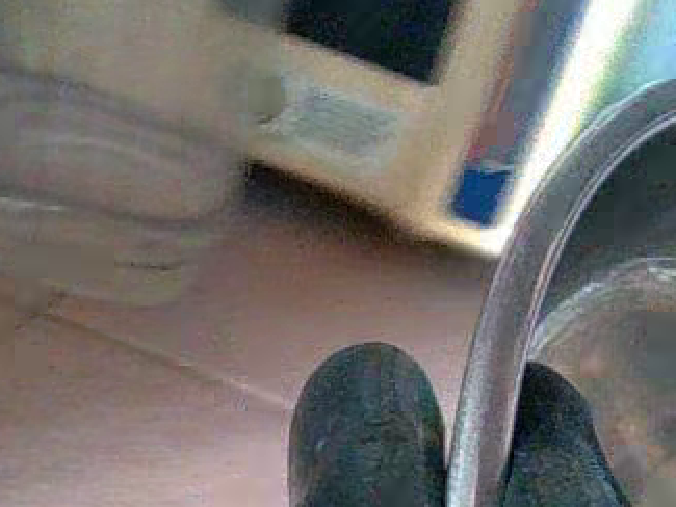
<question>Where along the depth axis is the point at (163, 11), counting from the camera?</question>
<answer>8.5 in.</answer>
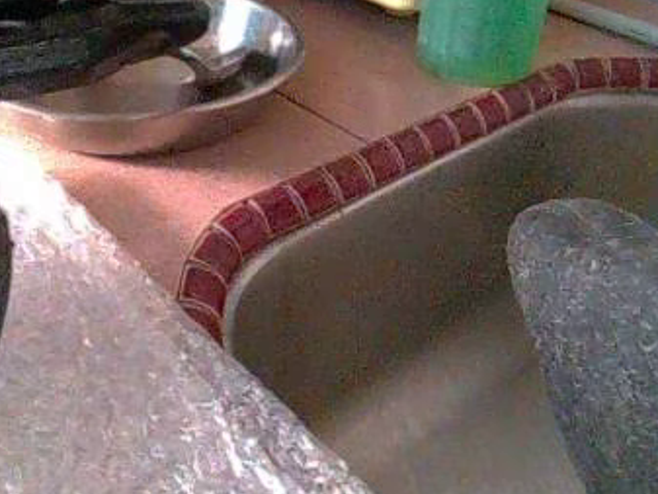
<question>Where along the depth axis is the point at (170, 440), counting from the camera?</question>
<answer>7.7 in.</answer>
